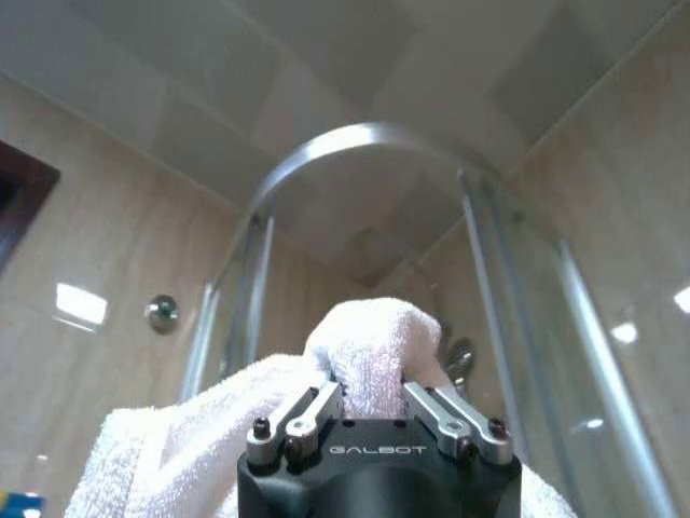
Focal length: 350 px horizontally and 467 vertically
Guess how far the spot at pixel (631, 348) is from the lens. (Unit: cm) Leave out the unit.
85.3
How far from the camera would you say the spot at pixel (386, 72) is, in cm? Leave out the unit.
117.8
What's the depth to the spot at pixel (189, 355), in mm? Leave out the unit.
1238
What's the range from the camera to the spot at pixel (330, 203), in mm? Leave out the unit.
1498
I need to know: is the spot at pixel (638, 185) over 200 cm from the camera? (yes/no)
no
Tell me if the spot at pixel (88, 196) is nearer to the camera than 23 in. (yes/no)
no
